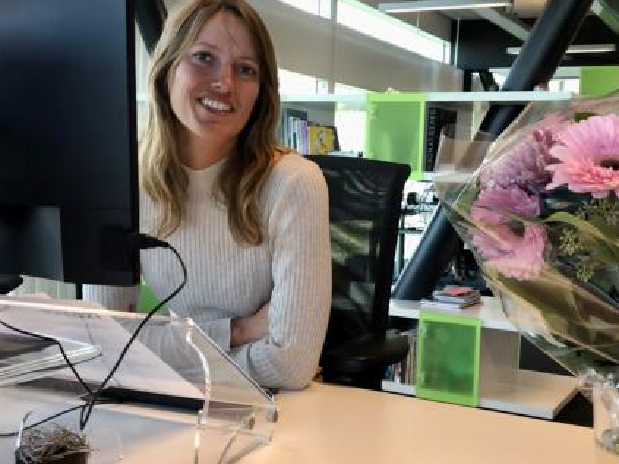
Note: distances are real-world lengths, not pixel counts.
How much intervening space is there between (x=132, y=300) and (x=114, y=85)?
0.80 metres

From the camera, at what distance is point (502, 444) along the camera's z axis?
42.3 inches

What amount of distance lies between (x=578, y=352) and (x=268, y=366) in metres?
0.73

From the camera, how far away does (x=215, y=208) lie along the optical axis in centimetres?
162

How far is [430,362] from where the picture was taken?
3724mm

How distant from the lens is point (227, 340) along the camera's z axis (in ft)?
4.88

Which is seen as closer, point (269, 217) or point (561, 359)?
point (561, 359)

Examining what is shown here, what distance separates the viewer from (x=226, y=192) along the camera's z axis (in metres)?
1.61

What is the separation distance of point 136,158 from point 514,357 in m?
3.48

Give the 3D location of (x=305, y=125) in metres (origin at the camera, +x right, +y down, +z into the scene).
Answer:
(-0.02, -0.59, 4.28)

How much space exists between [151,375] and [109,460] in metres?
0.14

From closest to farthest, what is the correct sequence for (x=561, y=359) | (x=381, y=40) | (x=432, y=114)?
1. (x=561, y=359)
2. (x=432, y=114)
3. (x=381, y=40)

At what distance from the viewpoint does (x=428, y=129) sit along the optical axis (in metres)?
3.69

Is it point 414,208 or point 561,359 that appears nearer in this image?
point 561,359

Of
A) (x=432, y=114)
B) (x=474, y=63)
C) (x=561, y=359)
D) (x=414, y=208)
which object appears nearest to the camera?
(x=561, y=359)

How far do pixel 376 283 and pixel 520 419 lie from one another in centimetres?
85

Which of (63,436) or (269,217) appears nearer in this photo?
(63,436)

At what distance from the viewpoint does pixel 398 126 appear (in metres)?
3.80

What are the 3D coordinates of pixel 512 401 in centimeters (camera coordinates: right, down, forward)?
(97, 81, 362)

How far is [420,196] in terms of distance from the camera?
6.71m

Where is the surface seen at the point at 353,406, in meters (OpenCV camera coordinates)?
(0.07, 0.28, 1.24)

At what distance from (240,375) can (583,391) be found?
0.47 m

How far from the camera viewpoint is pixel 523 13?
9774 mm
